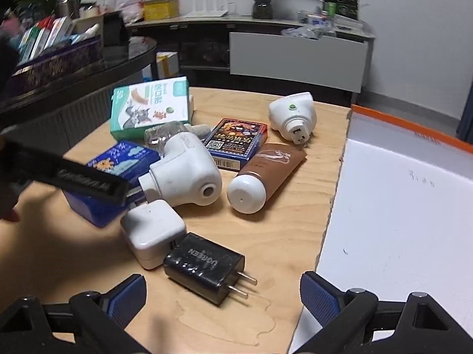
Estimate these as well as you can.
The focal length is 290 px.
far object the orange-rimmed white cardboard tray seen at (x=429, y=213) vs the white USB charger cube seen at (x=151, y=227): orange-rimmed white cardboard tray
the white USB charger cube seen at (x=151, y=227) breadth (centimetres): 4.1
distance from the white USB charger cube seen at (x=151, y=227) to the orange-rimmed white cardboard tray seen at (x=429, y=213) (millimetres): 264
